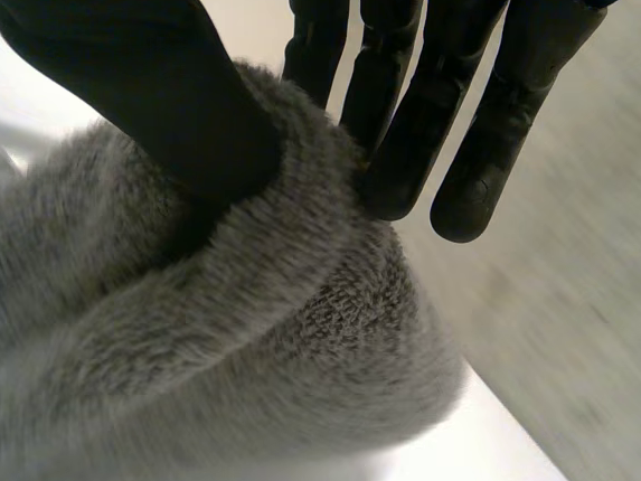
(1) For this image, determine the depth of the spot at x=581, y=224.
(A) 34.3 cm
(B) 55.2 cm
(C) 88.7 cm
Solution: B
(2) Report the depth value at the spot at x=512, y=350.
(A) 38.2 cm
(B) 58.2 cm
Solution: B
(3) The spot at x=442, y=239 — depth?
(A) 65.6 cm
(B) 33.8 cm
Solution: A
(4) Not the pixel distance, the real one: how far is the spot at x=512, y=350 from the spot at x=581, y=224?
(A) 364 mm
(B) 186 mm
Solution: B
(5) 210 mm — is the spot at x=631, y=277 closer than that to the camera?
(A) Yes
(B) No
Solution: B
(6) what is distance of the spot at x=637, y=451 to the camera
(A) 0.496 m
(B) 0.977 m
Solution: A
